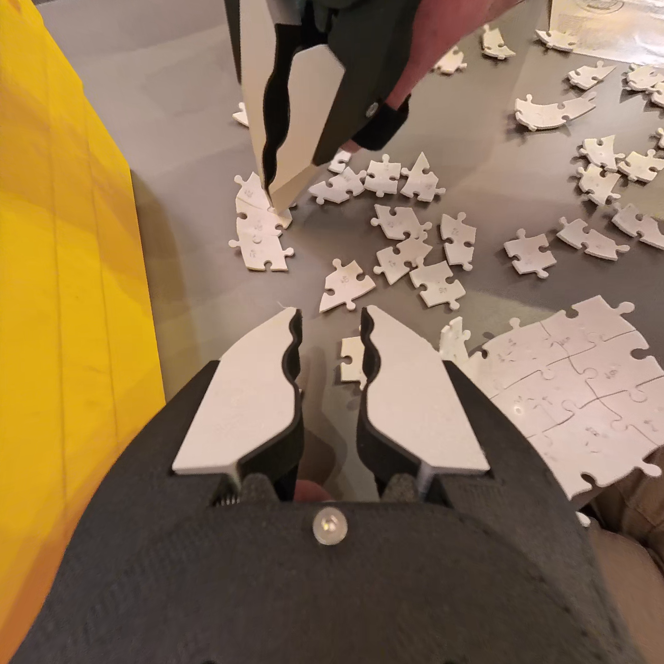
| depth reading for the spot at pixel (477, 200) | 20.6 cm |
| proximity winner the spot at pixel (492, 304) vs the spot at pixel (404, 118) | the spot at pixel (404, 118) |
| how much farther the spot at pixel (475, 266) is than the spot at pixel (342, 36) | 9.2 cm |
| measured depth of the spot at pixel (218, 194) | 20.3 cm |
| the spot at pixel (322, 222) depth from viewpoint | 19.7 cm |
